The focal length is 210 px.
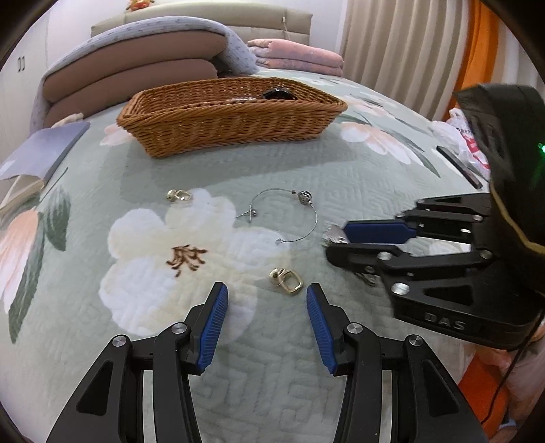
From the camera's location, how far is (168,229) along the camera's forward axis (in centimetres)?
14.9

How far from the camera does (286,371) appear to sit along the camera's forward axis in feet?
0.314

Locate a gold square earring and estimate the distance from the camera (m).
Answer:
(288, 279), 0.133 m

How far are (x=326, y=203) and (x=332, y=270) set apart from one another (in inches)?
2.68

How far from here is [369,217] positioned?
178 mm

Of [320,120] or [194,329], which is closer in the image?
[194,329]

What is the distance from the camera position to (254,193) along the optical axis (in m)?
0.183

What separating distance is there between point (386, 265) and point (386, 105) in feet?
2.938

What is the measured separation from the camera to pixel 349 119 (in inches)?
14.60

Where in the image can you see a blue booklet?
(37, 153)

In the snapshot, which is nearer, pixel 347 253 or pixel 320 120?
pixel 347 253

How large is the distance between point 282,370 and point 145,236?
0.132 m

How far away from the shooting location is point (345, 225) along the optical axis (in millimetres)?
154

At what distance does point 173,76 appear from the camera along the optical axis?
45.4 cm

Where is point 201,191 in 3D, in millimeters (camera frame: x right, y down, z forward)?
(-60, -38, 179)

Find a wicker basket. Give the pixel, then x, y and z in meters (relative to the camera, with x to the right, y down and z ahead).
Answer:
(232, 119), at (-0.038, -0.118, 0.194)

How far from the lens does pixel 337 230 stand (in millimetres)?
158

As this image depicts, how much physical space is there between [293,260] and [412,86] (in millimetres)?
1885

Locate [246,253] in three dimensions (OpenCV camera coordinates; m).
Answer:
(-0.015, 0.013, 0.143)

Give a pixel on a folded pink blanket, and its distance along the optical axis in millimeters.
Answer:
(297,55), 955 millimeters

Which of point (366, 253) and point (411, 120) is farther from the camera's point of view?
point (411, 120)

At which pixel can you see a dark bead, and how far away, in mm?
(305,197), 178 mm
